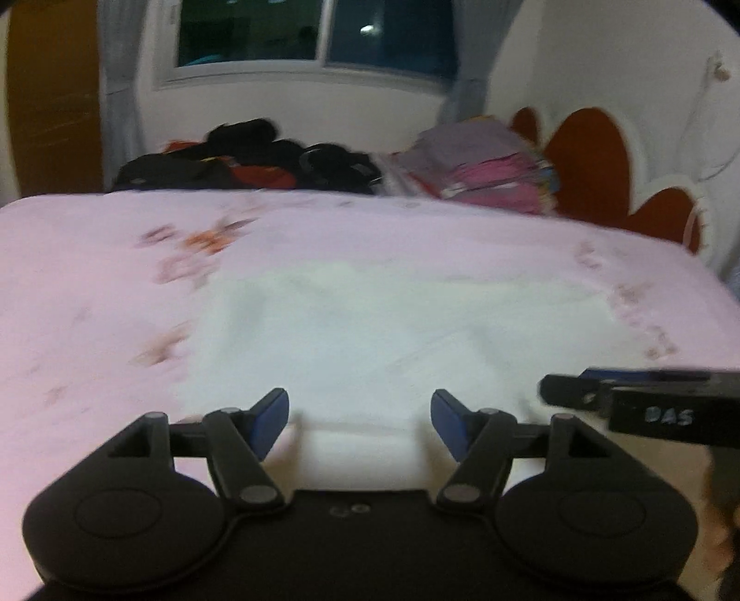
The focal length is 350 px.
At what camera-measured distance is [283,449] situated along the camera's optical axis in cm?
18.9

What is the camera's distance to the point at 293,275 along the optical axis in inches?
12.43

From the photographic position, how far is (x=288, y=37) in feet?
4.376

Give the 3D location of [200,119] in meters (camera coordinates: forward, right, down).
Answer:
(1.466, -0.858, -1.028)

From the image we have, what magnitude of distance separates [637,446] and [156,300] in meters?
0.440

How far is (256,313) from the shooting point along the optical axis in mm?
274

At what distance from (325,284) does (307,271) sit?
2.4 centimetres

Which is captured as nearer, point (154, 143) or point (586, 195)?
point (586, 195)

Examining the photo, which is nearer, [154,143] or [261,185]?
[261,185]

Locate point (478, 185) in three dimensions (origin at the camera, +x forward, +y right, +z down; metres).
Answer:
(1.264, 0.474, -0.517)

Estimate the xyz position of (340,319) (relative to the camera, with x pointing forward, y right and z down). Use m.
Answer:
(0.281, -0.017, 0.005)

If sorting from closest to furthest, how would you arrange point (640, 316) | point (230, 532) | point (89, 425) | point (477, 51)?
point (230, 532)
point (89, 425)
point (640, 316)
point (477, 51)

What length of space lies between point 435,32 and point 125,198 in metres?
1.877

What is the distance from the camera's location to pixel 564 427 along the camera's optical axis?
0.084 metres

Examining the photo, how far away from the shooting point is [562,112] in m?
1.291

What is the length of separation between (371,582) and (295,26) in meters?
2.020

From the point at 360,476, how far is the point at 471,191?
1.311 meters

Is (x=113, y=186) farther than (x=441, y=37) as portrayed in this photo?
No

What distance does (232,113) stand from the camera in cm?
149.1

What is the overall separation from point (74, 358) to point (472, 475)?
287mm

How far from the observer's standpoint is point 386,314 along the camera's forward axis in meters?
0.294

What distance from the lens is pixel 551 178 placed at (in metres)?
1.295

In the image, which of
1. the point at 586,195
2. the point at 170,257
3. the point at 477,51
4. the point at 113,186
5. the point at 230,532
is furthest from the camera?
the point at 477,51
